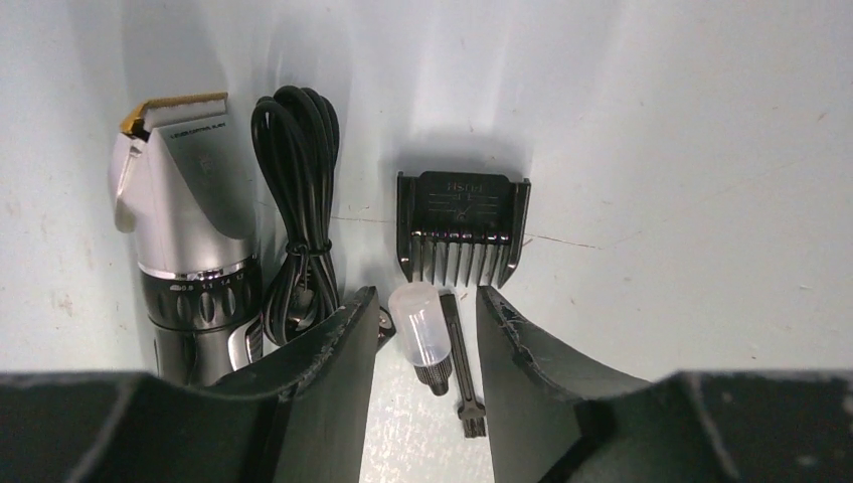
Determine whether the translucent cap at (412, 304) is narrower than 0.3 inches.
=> No.
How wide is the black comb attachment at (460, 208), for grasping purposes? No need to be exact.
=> 2 inches.
